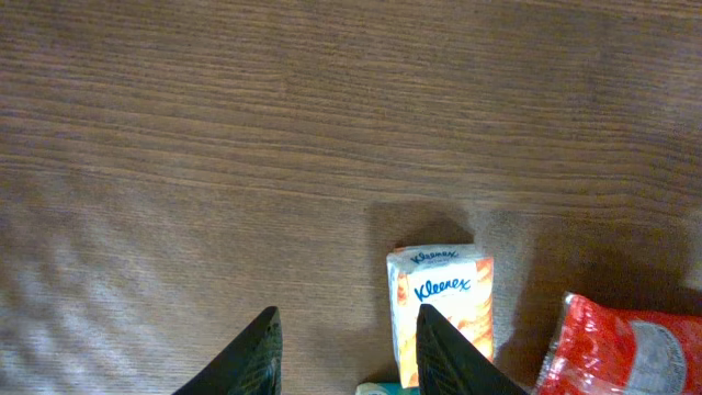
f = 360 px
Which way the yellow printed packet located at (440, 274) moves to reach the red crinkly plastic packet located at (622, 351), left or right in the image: right.
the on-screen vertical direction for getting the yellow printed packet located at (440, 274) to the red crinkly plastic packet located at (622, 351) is down
